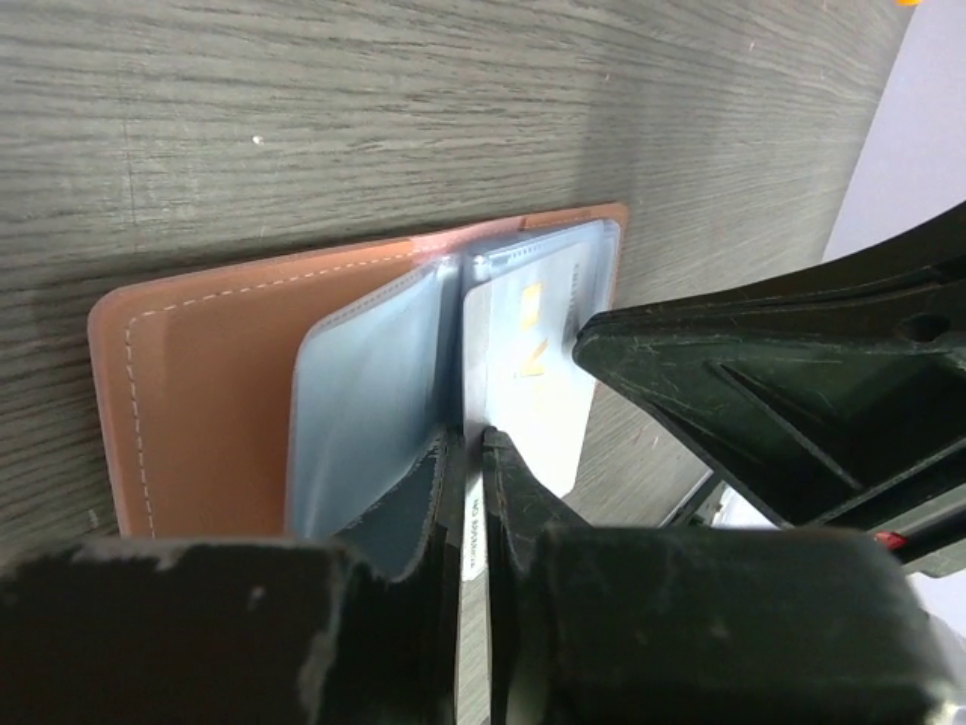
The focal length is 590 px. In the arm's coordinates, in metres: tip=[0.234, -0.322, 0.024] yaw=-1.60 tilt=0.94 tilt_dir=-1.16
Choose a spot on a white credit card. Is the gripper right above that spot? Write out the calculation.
White credit card: at (524, 385)
Going straight down, the gripper lands at: (438, 422)
Gap right in the image ≈ 0.022 m
Gap up in the image ≈ 0.006 m
Image right, in the arm's axes = (cos(yaw), sin(yaw)) = (cos(-1.60), sin(-1.60)) = (-0.029, -1.000)
Image up, in the arm's axes = (-sin(yaw), cos(yaw)) = (1.000, -0.029)
Move = gap right × image right + gap up × image up = 0.022 × (-0.029, -1.000) + 0.006 × (1.000, -0.029) = (0.005, -0.022) m
Goal = tip + move = (0.234, -0.322) + (0.005, -0.022) = (0.239, -0.344) m
Distance to move = √(0.005² + (-0.022)²) = 0.023 m
Lined up (within 0.02 m)? 0.023 ≥ 0.02, so no
